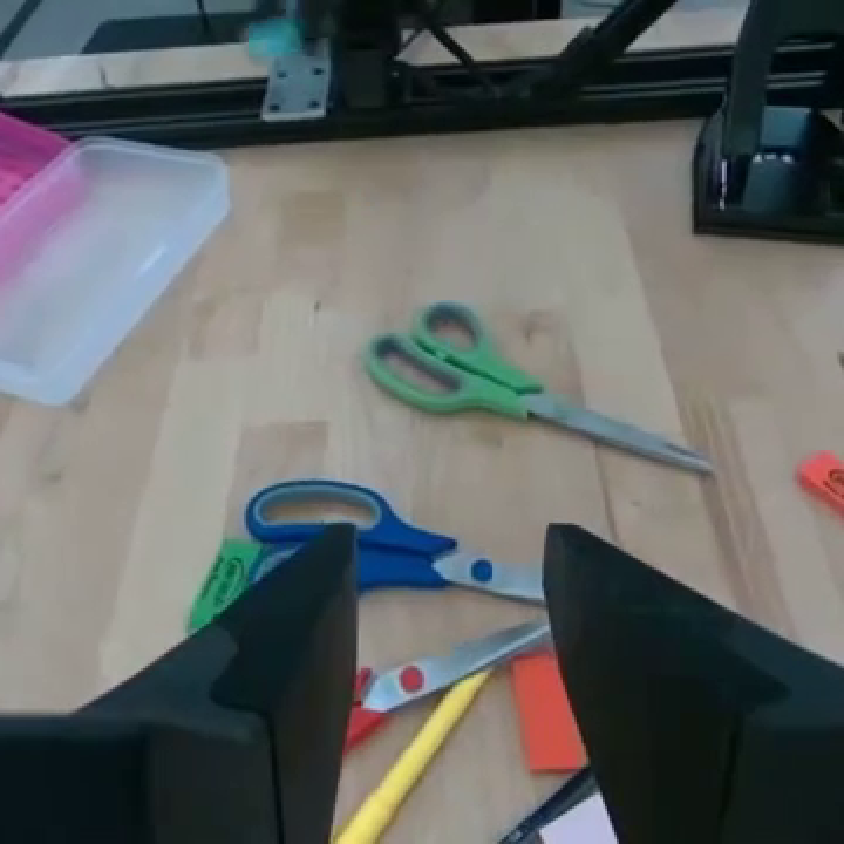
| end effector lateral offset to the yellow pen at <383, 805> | Left by 12mm. |
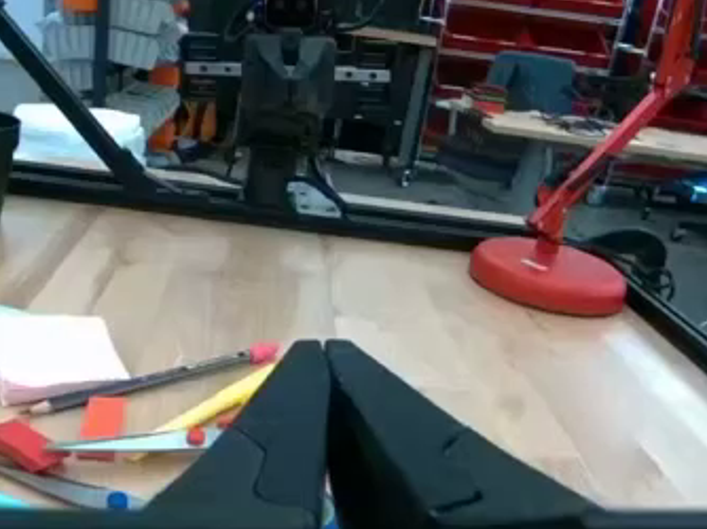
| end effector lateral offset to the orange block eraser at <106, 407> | Left by 95mm. |
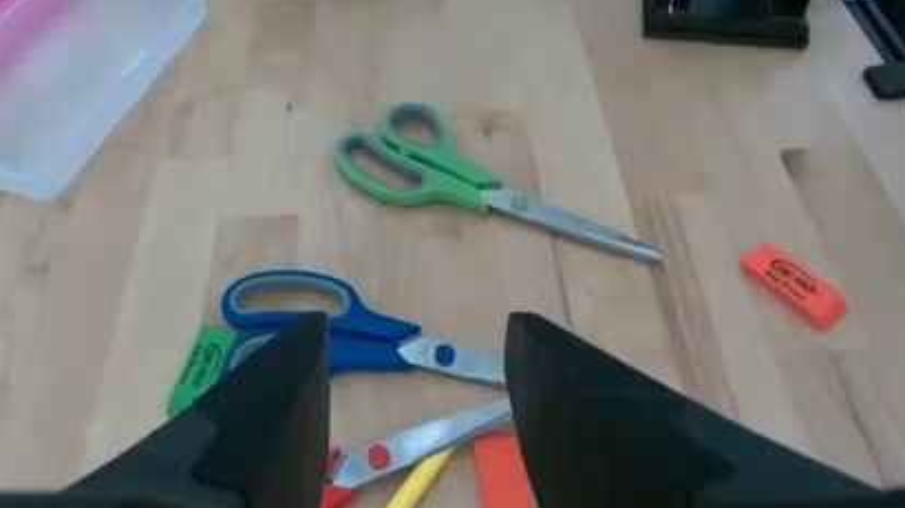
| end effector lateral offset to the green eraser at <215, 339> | Left by 82mm. |
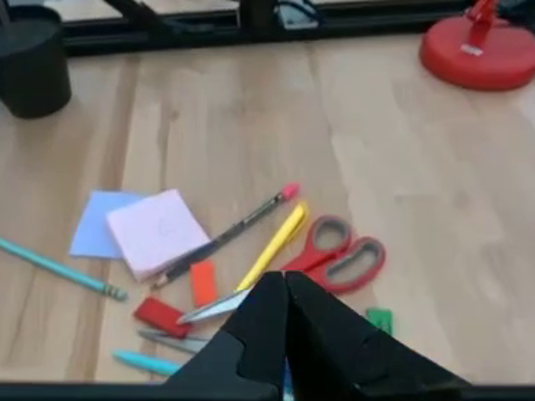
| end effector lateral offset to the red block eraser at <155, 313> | Left by 80mm. |
